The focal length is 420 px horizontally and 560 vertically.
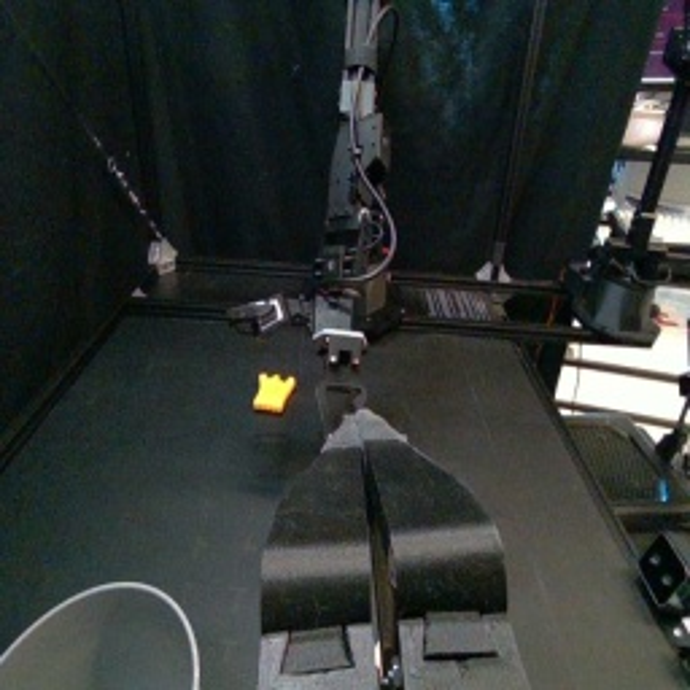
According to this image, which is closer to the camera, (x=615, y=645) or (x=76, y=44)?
(x=615, y=645)

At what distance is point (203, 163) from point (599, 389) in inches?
57.92

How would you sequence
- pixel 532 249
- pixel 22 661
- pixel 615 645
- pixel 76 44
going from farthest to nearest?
pixel 532 249 > pixel 76 44 > pixel 615 645 > pixel 22 661

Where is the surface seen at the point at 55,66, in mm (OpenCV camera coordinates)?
(-491, -354, 707)

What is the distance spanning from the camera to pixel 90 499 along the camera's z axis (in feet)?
1.723

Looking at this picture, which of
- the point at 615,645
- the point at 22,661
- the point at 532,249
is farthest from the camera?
the point at 532,249

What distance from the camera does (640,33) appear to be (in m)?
0.860

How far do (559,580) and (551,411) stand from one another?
26.4 centimetres

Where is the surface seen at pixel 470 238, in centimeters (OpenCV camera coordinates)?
(31.1, -19.8, 104.4)

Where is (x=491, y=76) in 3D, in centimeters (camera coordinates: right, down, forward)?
(32.4, -44.3, 92.3)

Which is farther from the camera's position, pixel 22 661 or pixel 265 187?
pixel 265 187

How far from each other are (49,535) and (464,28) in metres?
0.993

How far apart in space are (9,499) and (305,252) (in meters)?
0.724

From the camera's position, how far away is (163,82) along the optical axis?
97.4cm

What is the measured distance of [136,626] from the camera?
31.7 centimetres

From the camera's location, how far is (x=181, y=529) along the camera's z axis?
490 mm

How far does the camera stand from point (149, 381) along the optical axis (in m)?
0.711

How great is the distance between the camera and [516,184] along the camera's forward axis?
3.224 ft

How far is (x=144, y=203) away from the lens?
0.995 m

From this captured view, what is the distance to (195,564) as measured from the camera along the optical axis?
0.457 m

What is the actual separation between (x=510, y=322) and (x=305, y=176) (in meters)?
0.537

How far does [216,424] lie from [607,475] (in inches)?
28.38

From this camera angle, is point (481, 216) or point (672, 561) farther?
point (481, 216)
